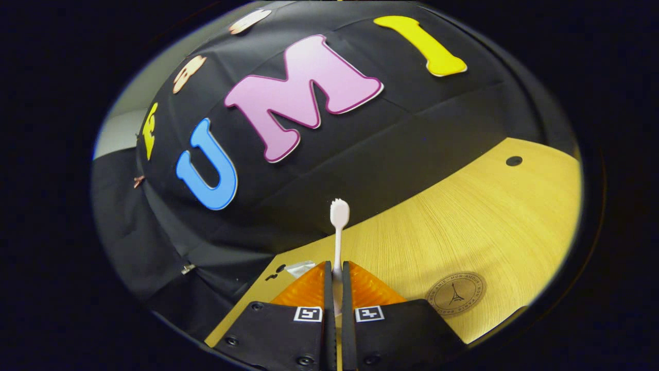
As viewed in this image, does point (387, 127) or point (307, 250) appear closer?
point (387, 127)

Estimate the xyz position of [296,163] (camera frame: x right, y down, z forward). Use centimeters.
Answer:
(-9.0, -8.3, 43.0)

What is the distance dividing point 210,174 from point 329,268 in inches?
21.71

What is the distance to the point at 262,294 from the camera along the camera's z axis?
17.81 inches

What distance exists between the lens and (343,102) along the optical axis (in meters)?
0.342

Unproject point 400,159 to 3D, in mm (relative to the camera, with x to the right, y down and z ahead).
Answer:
(184, -94, 401)

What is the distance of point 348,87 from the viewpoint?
32.2cm

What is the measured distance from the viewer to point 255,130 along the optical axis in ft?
1.273

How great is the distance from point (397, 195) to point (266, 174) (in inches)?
15.41

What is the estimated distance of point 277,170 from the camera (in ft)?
1.457

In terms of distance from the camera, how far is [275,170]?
446 mm

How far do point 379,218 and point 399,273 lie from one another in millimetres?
249

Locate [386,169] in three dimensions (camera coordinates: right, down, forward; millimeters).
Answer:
(151, -64, 420)

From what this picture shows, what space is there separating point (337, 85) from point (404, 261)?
0.460 m

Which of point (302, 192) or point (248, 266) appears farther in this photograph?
point (248, 266)

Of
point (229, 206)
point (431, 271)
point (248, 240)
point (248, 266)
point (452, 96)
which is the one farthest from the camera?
point (248, 266)

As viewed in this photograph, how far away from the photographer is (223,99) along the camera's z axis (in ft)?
1.131

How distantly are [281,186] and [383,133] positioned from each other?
12.81 inches

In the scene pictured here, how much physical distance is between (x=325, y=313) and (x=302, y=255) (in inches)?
21.36

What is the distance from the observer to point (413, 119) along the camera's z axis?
0.341 meters

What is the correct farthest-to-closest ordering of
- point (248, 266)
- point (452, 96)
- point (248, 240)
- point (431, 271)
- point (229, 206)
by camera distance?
point (248, 266)
point (248, 240)
point (229, 206)
point (452, 96)
point (431, 271)

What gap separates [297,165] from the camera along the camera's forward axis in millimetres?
434

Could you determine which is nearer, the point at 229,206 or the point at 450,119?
the point at 450,119
